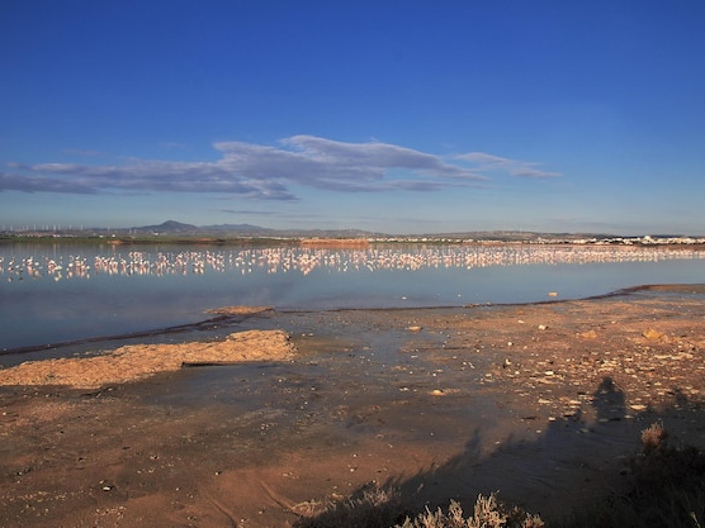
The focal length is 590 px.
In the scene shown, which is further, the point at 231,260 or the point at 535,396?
the point at 231,260

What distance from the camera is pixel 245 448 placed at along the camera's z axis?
7071 millimetres

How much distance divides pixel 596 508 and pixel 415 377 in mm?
6174

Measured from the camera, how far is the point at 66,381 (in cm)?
1020

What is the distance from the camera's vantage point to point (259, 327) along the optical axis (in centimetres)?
1738

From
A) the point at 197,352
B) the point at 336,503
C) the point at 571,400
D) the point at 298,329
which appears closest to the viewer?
the point at 336,503

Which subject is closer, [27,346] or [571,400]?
[571,400]

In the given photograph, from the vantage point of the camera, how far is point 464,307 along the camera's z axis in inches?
876

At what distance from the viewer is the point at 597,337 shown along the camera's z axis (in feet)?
47.8

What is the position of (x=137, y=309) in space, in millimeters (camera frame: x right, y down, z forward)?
(-7884, 1679, 21514)

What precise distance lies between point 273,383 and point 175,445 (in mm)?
3271

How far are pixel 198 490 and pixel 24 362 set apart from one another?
7.81 m

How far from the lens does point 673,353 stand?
12014mm

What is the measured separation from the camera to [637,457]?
6.15 metres

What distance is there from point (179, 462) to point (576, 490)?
4.21m

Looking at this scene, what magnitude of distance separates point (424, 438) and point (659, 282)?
31.4 m

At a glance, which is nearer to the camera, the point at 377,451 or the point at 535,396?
the point at 377,451

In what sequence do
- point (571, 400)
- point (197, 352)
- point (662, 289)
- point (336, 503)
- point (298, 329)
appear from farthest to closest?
point (662, 289) → point (298, 329) → point (197, 352) → point (571, 400) → point (336, 503)

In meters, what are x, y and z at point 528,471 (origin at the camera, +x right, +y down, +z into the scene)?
(1.87, 2.22, 6.27)

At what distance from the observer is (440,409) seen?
8.72 metres

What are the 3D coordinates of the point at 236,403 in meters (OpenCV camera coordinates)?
(-1.80, 2.16, 9.09)

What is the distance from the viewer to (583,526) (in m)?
4.37

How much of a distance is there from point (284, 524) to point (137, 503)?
152cm
